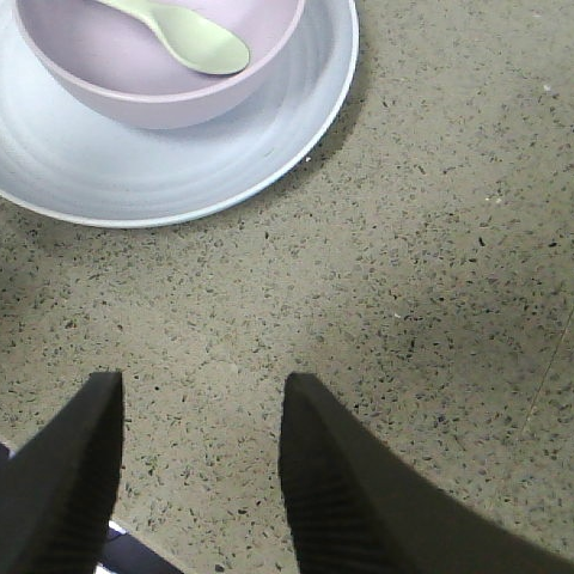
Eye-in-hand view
For a person standing where the camera is and facing the same way, which hand, left or right, is nearer to the bowl seen at (102, 54)?
Answer: Left.
To keep the bowl seen at (102, 54) in the shot while discarding one half, left or right, which half goes?
Answer: Right.
